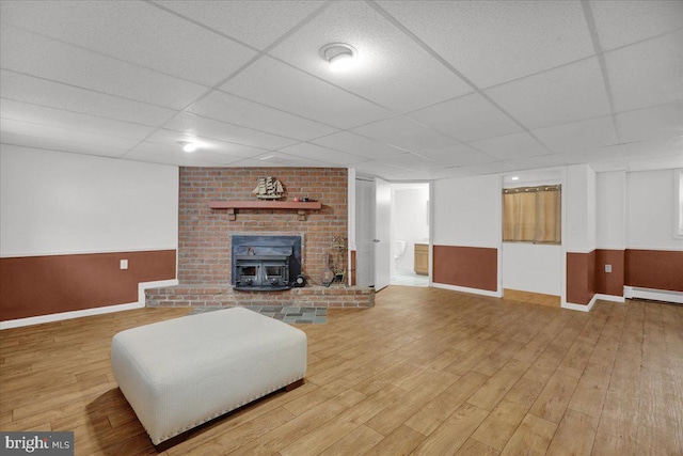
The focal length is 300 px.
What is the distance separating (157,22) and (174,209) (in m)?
3.87

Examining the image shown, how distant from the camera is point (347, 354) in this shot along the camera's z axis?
2912 mm

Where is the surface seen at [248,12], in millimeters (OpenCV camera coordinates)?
(-396, -914, 1287)

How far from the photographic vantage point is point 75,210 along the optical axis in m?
3.97

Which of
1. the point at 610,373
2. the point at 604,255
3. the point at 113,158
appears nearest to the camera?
the point at 610,373

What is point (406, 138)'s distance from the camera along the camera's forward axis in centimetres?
311

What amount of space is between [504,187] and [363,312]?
3.63 meters

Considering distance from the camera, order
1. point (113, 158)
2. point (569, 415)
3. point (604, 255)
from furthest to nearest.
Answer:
point (604, 255)
point (113, 158)
point (569, 415)

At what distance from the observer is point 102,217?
13.7ft

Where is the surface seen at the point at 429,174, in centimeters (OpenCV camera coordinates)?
(157, -95, 541)

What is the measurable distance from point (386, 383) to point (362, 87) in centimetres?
217

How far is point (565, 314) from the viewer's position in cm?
427

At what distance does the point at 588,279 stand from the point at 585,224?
833 millimetres

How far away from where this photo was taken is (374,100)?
217 centimetres

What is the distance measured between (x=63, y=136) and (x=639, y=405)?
5.54 m

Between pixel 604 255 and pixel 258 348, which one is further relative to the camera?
pixel 604 255

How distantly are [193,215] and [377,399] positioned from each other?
3965mm

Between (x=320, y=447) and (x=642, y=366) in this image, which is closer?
(x=320, y=447)

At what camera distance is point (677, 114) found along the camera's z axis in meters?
2.37

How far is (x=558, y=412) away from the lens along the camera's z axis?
2.03 metres

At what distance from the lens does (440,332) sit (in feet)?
11.5

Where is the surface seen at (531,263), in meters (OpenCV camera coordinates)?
(3.46, 0.64, 5.51)

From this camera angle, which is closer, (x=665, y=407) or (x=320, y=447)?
(x=320, y=447)
